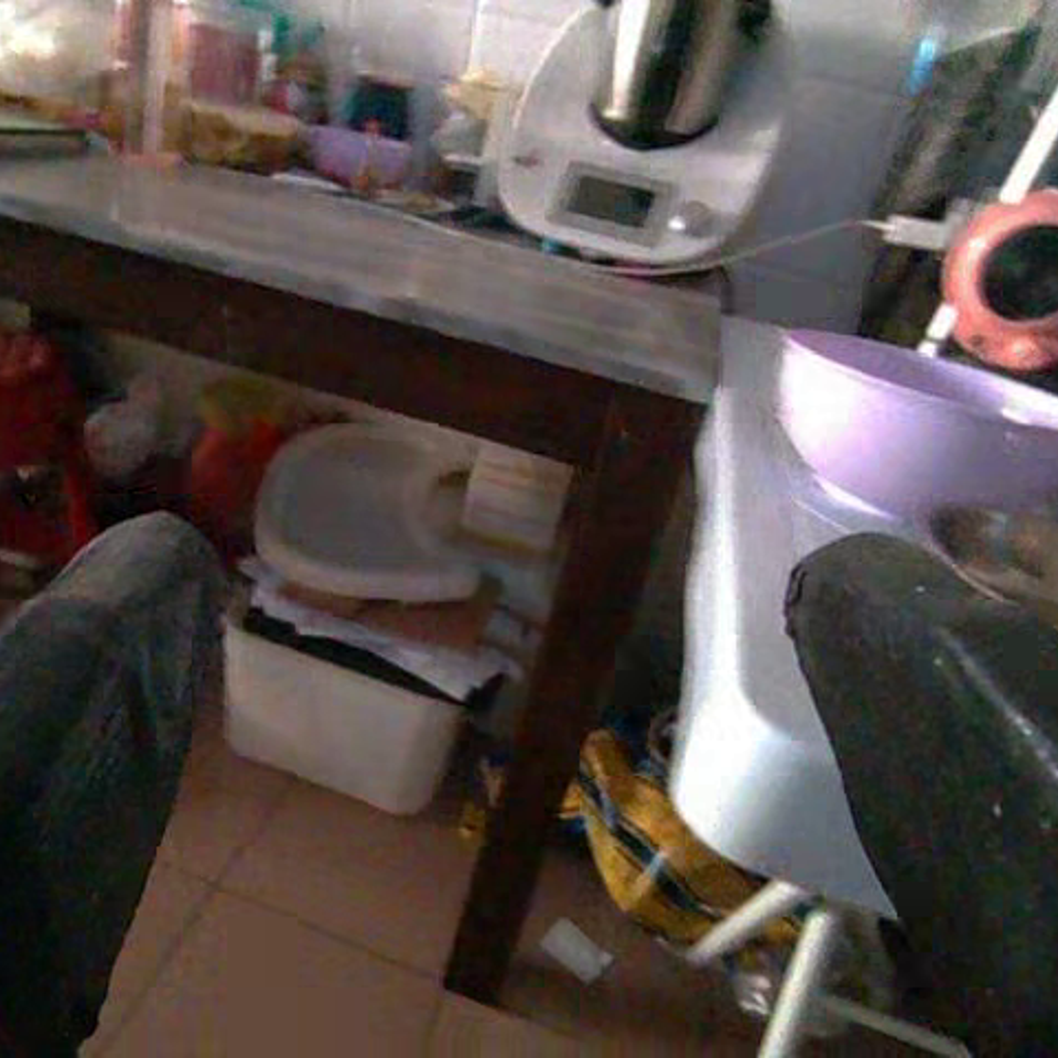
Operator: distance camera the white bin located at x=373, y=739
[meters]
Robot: 1.074 meters
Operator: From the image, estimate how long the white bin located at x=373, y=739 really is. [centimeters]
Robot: 28.9 centimeters
